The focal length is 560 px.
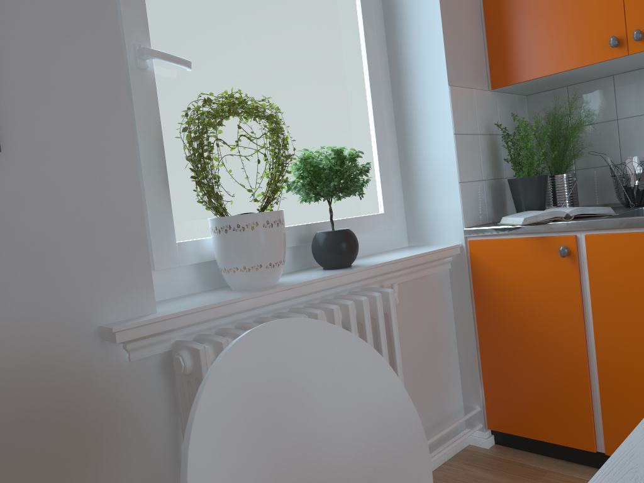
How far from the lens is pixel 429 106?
7.21ft

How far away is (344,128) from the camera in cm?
208

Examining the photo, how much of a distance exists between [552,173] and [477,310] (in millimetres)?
701

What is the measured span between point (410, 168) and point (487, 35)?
645 mm

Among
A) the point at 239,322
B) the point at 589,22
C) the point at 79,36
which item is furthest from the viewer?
the point at 589,22

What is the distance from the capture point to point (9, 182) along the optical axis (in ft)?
3.68

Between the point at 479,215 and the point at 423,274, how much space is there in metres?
0.38

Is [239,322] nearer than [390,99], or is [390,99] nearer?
[239,322]

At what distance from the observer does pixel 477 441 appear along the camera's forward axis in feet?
7.21

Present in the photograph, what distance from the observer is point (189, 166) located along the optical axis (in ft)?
5.29

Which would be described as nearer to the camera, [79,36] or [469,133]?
[79,36]

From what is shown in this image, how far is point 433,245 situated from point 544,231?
1.45 ft

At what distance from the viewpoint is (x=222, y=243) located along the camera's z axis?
1512 mm

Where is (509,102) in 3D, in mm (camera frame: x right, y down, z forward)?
(900, -585, 2462)

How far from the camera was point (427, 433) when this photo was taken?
2070 mm

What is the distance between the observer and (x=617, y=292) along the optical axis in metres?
1.79

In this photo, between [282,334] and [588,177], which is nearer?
[282,334]

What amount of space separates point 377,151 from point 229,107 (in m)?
0.80

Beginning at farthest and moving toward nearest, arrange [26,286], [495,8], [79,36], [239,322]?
1. [495,8]
2. [239,322]
3. [79,36]
4. [26,286]

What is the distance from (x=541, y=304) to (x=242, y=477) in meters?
1.66

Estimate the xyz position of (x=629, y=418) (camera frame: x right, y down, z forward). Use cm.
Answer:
(105, 59, 180)

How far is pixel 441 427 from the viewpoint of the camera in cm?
213

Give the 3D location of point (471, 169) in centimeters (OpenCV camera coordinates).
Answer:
(66, -26, 221)
